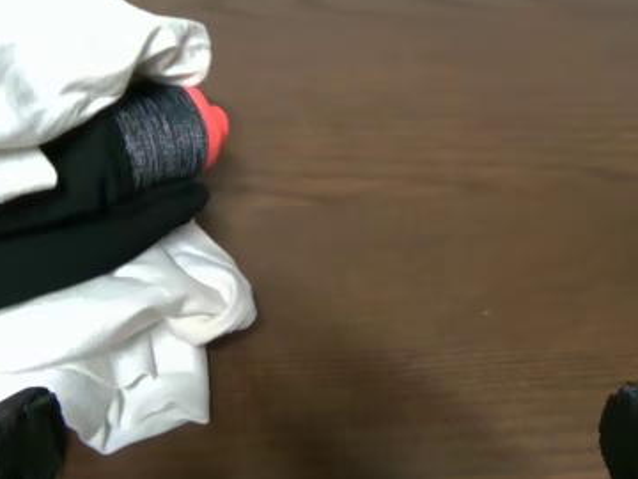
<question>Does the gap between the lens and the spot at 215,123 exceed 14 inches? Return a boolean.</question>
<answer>false</answer>
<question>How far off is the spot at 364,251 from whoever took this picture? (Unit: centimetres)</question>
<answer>29.9 centimetres</answer>
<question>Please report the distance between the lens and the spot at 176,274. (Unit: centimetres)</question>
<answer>23.7 centimetres</answer>
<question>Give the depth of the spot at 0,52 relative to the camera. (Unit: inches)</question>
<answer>7.3 inches</answer>
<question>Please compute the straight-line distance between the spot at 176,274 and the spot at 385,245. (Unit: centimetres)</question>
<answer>11.4 centimetres</answer>
